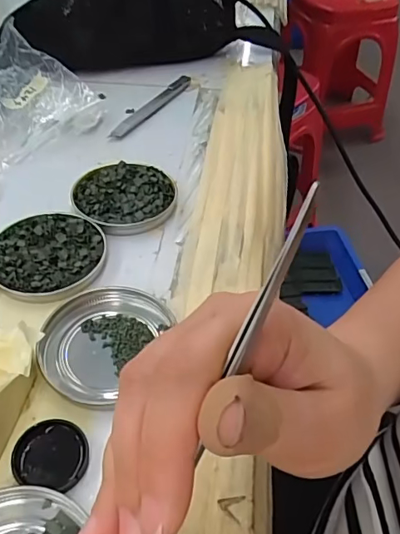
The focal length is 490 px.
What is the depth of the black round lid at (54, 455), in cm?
24.2
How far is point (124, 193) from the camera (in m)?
0.372
